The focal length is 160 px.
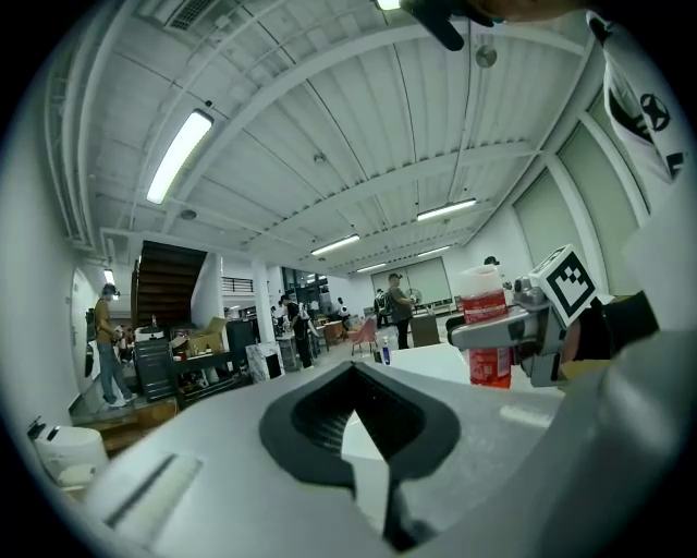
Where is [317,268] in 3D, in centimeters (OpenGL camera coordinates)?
(-95.9, 36.2, -482.6)

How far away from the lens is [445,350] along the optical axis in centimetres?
146.3

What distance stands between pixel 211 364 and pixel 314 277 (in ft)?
12.877

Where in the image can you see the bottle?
[490, 366]

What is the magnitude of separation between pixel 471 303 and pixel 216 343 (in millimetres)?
3127

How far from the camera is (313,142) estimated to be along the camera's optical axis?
138.4 centimetres

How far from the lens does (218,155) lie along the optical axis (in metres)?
1.162

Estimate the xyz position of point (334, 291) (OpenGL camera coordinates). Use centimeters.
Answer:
(-48.7, -35.0, -535.3)

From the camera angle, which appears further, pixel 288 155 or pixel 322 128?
pixel 288 155

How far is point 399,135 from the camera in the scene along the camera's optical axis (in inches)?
56.58

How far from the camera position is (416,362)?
1.379 metres

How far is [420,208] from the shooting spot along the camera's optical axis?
10.273ft

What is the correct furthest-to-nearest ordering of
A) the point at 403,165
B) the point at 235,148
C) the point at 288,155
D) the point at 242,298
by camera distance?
the point at 242,298 → the point at 403,165 → the point at 288,155 → the point at 235,148

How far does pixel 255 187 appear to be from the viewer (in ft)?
5.902

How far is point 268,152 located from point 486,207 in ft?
14.395

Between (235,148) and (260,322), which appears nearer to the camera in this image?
(235,148)

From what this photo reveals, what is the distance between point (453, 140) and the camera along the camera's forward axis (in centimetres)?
147.4

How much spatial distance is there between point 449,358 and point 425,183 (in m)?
2.543
